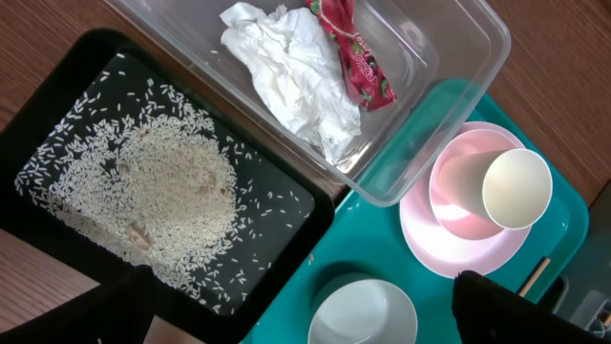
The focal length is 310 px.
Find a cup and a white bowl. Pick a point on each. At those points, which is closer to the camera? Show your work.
Cup: pixel (478, 182), depth ≈ 28.1 cm
White bowl: pixel (366, 311), depth ≈ 36.5 cm
Comparison: 28.1 < 36.5
Closer: cup
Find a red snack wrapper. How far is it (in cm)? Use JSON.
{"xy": [368, 86], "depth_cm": 28.8}
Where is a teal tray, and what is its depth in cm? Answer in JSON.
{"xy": [361, 245], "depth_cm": 36.0}
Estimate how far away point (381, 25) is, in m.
0.336
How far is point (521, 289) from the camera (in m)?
0.414
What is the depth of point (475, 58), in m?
0.277
